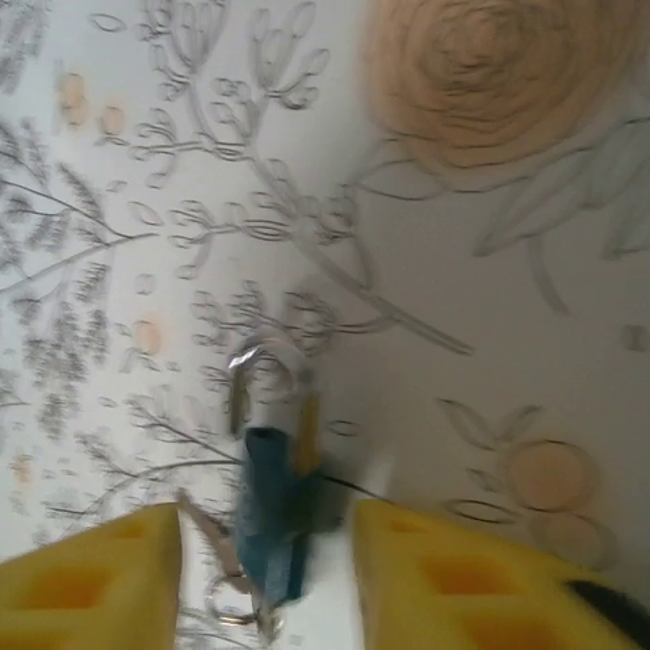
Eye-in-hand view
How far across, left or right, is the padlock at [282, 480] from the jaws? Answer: 0.3 cm to the right
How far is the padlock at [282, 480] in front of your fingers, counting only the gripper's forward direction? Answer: 0.8 cm
